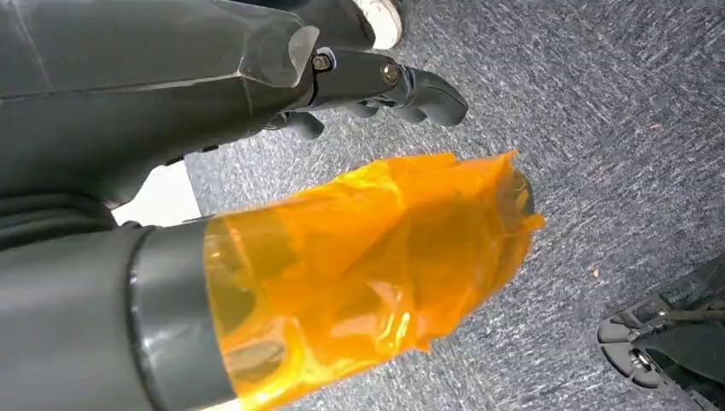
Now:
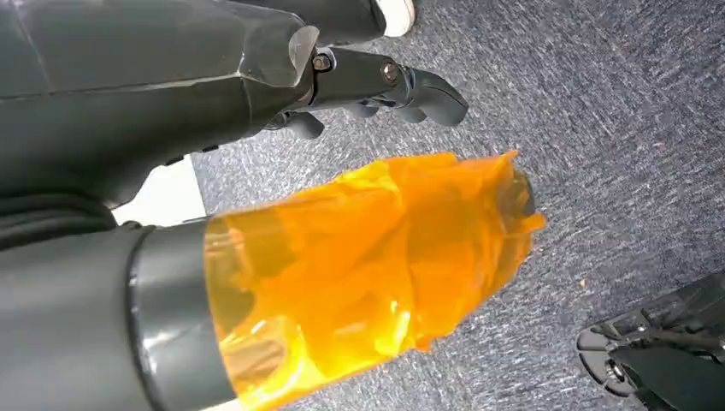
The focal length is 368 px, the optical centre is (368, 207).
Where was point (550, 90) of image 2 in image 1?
[541, 84]
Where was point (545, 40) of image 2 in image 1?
[532, 37]
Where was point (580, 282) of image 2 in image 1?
[594, 272]
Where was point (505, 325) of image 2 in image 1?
[522, 326]
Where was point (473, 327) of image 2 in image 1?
[488, 331]
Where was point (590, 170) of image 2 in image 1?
[590, 159]
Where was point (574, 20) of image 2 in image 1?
[558, 15]
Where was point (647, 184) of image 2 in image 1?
[649, 166]
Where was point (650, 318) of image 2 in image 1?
[670, 303]
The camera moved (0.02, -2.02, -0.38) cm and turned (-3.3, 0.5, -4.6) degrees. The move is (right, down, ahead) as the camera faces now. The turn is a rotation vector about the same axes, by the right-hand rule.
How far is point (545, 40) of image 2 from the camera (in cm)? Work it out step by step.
Same point in image 1: (532, 37)
Lens distortion: small
Without the rotation = (532, 37) rotated by (3.3, -0.5, 4.6) degrees = (547, 25)
Parallax in y = 25 − 40 = -15 px
Pixels from centre = 25 − 207 = -182 px
Depth = (focal length × move down − pixels from centre × move ahead) / parallax = (368 × (-2.02) − (-182) × (-0.38)) / (-15) = (-743.36 − 69.16) / (-15) = -812.52 / (-15) = 54.2 cm
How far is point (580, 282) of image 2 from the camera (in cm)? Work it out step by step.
Same point in image 1: (594, 272)
Lens distortion: small
Without the rotation = (594, 272) rotated by (3.3, -0.5, 4.6) degrees = (582, 268)
Parallax in y = 268 − 282 = -14 px
Pixels from centre = 268 − 207 = 61 px
Depth = (focal length × move down − pixels from centre × move ahead) / parallax = (368 × (-2.02) − 61 × (-0.38)) / (-14) = (-743.36 − (-23.18)) / (-14) = -720.18 / (-14) = 51.4 cm
